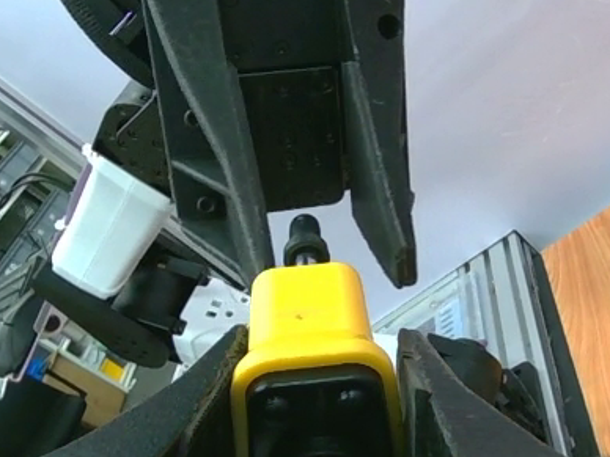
Checking the spot at pixel column 162, row 405 against the spot at pixel column 440, row 247, the farther from the camera turns out to be the spot at pixel column 440, row 247.
A string stretched from the spot at pixel column 588, row 354 to the spot at pixel column 162, row 405 would measure 23.0 inches.
Comparing how far the spot at pixel column 241, row 352 and the spot at pixel column 588, row 354 are from the camera, the nearer is the spot at pixel column 241, row 352.
The range from the camera to the spot at pixel column 84, row 296 is 20.9 inches.
As the crow flies, the spot at pixel column 84, row 296 to the spot at pixel column 60, row 412 is 136.2 inches.
Relative to the camera, the spot at pixel column 60, row 412 sits at a depth of 144.4 inches.
